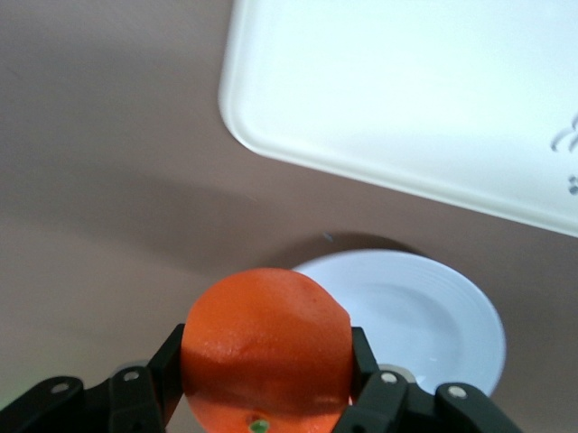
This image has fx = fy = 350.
pixel <327, 253> range from camera (centimetres) = 28.9
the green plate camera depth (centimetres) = not in frame
the orange at <266, 346>–pixel <62, 138> distance (centimetres) = 24.3
distance from camera to pixel <349, 71> (centimetres) = 23.2
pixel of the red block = not visible
